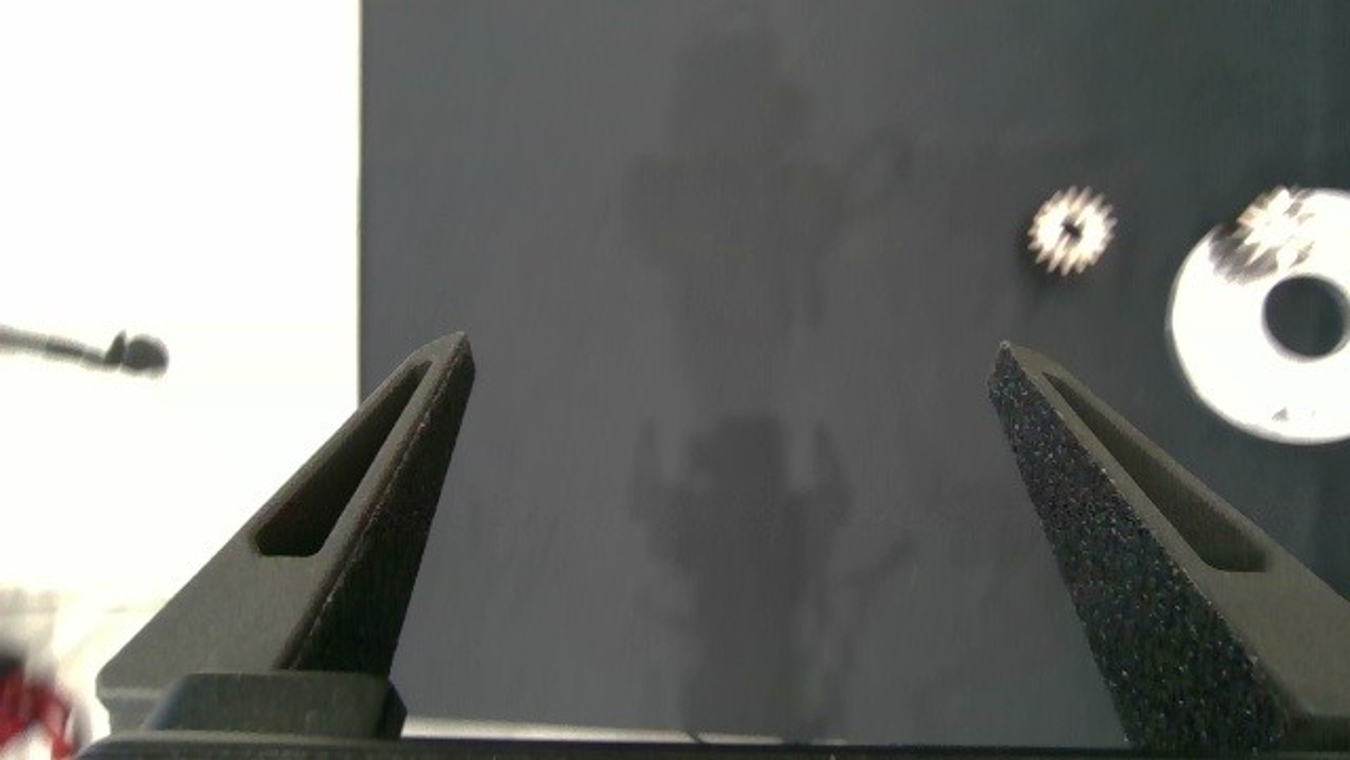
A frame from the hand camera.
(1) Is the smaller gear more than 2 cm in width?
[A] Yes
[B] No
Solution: A
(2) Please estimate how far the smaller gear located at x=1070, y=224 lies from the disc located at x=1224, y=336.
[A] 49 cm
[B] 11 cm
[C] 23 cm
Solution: B
